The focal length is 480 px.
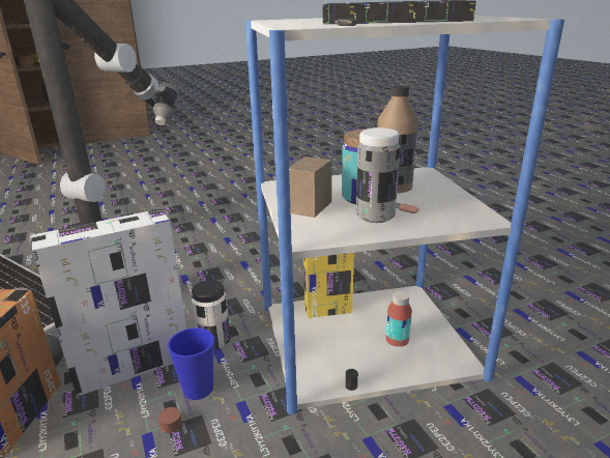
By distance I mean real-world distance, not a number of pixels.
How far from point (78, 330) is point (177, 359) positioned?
0.17m

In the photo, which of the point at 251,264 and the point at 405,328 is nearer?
the point at 405,328

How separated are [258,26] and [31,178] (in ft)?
5.03

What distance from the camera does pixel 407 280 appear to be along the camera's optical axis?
114.3 cm

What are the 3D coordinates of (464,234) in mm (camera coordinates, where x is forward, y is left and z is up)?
(707, -233, -8)

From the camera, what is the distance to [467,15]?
23.82 inches

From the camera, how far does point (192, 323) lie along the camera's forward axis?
3.290ft

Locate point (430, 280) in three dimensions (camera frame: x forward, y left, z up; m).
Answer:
(1.141, -0.296, -0.121)

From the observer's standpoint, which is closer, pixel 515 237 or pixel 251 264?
pixel 515 237

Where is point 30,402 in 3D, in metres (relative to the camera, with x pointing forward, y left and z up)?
(0.767, 0.442, -0.280)

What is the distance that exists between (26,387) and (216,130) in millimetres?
1903

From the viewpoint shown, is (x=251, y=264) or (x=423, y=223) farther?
(x=251, y=264)

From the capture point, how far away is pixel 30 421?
768 millimetres

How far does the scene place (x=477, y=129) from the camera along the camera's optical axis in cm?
240.4

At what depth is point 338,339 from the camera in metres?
0.93

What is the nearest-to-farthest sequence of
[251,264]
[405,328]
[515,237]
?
[515,237], [405,328], [251,264]

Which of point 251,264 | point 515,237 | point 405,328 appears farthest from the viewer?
point 251,264

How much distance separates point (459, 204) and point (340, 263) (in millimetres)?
263

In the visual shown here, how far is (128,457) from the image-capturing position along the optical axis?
0.71 metres

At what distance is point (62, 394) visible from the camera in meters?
0.83

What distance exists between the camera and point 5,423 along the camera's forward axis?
71.2 cm

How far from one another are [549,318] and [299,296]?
20.65 inches

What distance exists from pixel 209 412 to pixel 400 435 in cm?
30.6
